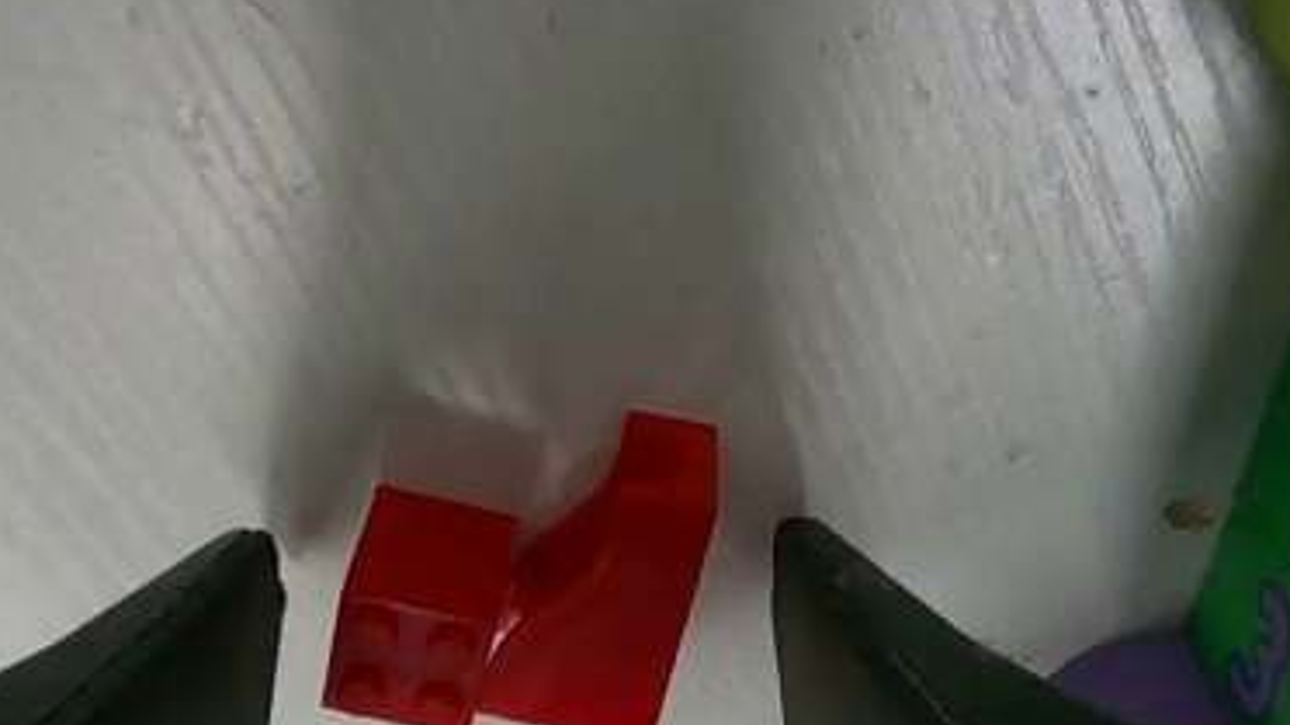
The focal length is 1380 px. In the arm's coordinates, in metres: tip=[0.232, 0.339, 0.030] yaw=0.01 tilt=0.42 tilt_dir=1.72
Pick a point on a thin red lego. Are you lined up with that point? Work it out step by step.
Thin red lego: pixel (431, 567)
Going straight down, the gripper lands at: (524, 554)
Error right in the picture ≈ -0.009 m
Error up in the picture ≈ 0.003 m
Picture right, in the arm's axes = (cos(yaw), sin(yaw)) = (cos(0.01), sin(0.01)) = (1.000, 0.010)
Picture up, in the arm's axes = (-sin(yaw), cos(yaw)) = (-0.010, 1.000)
Move = error right × picture right + error up × picture up = -0.009 × (1.000, 0.010) + 0.003 × (-0.010, 1.000) = (-0.009, 0.003) m
New position = tip + move = (0.232, 0.339) + (-0.009, 0.003) = (0.223, 0.342) m
Distance to move = √((-0.009)² + 0.003²) = 0.009 m
Lined up (within 0.02 m)? 0.009 < 0.02, so yes
